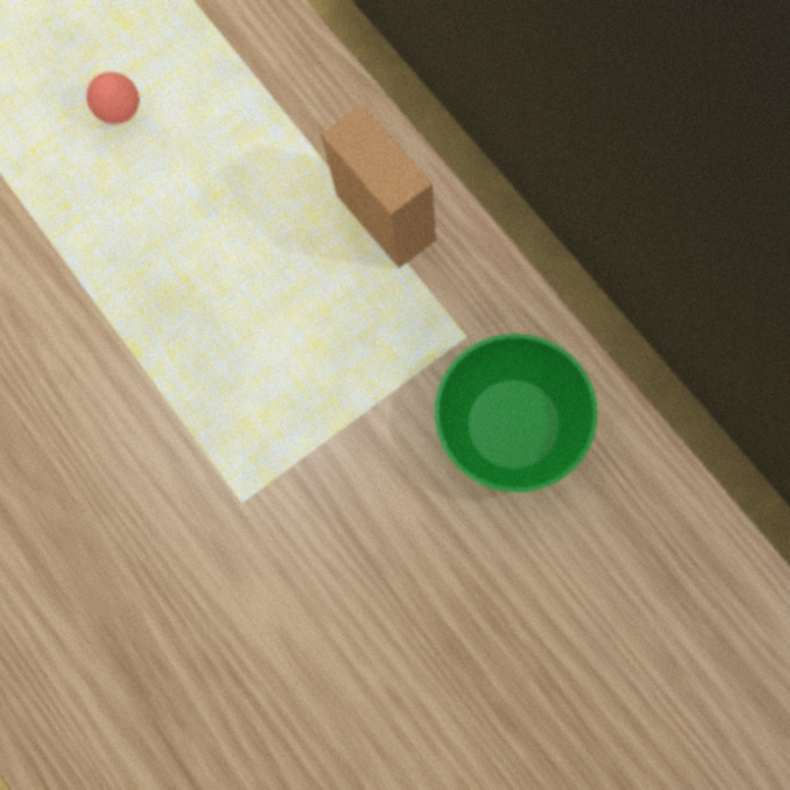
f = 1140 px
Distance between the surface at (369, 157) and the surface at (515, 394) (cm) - 22 cm
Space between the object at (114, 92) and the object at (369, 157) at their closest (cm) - 18 cm
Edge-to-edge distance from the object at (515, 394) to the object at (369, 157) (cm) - 10 cm
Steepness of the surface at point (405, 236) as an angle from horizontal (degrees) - 90°
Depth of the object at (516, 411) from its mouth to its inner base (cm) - 4 cm
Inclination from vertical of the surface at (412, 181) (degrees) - 90°
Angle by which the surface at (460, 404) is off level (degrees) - 55°
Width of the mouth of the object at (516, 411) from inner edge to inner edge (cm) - 12 cm
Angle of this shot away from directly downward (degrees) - 15°
